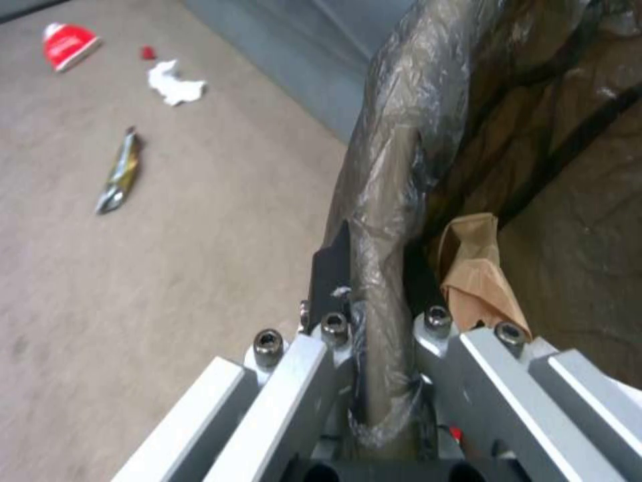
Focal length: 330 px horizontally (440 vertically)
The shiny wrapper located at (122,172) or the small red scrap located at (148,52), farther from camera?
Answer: the small red scrap
